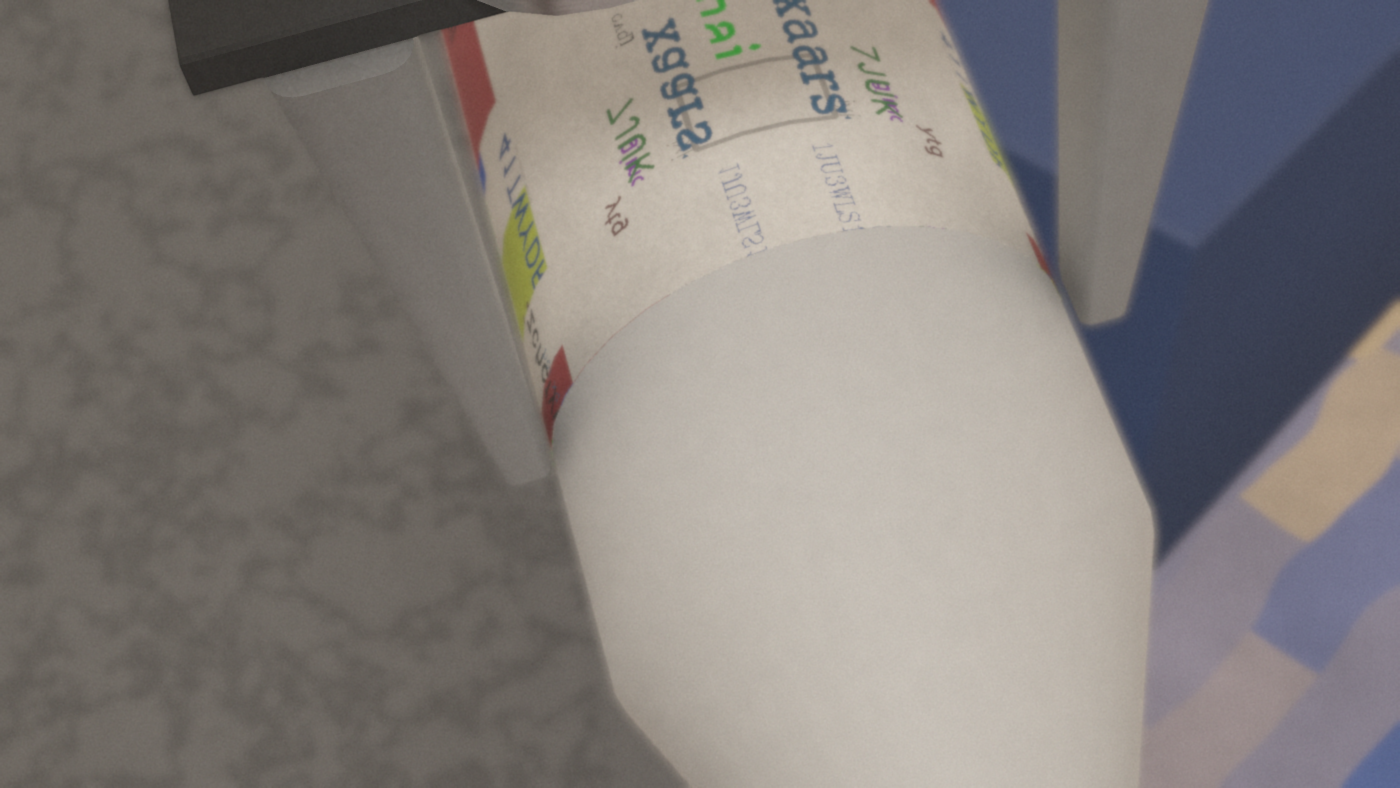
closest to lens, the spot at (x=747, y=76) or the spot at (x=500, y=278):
the spot at (x=747, y=76)
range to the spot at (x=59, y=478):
189 cm
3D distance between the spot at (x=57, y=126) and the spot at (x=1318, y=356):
123 cm
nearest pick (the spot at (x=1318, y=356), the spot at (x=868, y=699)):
the spot at (x=868, y=699)
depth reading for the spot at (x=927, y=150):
32 cm
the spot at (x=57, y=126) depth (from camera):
217 cm
